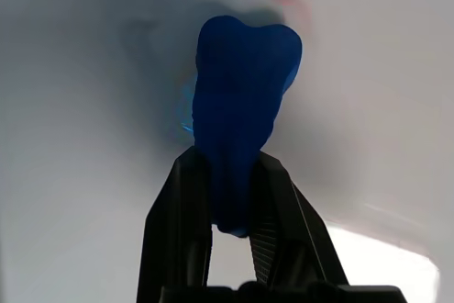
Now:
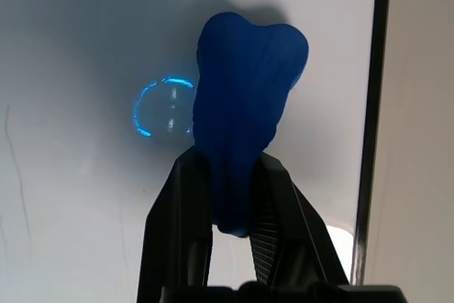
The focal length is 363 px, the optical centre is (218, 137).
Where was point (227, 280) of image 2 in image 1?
hidden
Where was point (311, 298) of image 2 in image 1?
on the gripper
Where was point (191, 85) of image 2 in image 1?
hidden
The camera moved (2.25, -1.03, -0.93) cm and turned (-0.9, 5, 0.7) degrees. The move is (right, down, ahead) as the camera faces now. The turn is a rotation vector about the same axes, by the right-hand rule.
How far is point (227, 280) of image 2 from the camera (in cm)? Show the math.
In image 1: hidden, so can't triangulate
Estimated depth ≈ 19.7 cm
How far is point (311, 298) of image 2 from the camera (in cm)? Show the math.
In image 1: it moves with the camera, so can't triangulate
Estimated depth ≈ 6.5 cm
